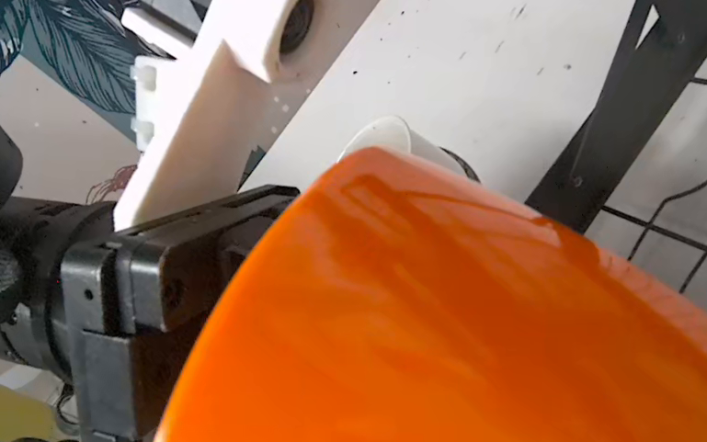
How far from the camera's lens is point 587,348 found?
8.3 cm

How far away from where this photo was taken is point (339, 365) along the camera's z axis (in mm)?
79

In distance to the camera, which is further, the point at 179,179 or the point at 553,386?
the point at 179,179

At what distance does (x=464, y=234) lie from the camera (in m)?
0.094

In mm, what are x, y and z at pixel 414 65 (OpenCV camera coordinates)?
(62, -143, 612)

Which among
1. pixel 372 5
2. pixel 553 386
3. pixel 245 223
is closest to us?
pixel 553 386

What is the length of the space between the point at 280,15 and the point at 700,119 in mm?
273

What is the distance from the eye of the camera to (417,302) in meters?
0.085

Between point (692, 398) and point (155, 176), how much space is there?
146mm

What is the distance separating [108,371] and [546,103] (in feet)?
1.254

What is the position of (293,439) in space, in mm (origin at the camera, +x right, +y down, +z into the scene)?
(-7, 25, 75)

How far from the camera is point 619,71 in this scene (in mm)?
308

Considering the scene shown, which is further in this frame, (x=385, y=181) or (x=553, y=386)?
(x=385, y=181)

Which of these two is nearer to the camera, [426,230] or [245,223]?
[426,230]

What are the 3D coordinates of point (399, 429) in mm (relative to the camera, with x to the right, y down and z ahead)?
(6, 24, 75)

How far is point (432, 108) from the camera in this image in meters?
0.554

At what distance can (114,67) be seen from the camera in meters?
0.685

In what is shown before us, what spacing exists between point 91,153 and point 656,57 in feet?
1.922

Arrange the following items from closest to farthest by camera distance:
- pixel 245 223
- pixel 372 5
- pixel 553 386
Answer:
pixel 553 386, pixel 245 223, pixel 372 5

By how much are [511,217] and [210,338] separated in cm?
5.1

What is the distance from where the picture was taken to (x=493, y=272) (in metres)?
0.090

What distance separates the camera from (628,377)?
8.1 centimetres

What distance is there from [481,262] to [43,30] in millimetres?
670
